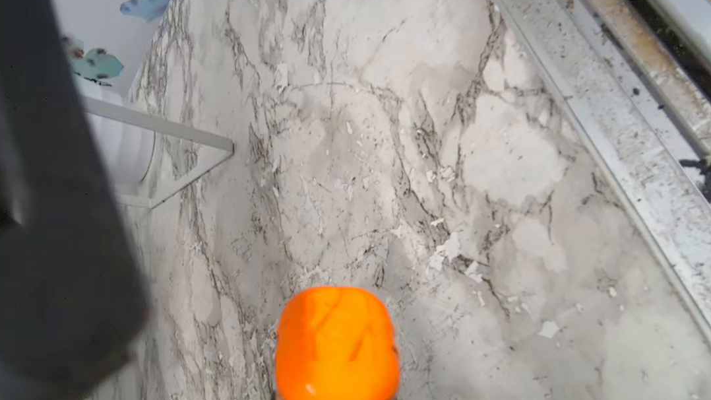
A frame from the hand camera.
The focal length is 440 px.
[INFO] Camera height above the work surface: 7.8 in
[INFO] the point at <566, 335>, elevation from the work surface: 0.0 in
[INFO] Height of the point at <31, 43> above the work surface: 7.6 in
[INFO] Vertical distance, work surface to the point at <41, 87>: 7.5 in
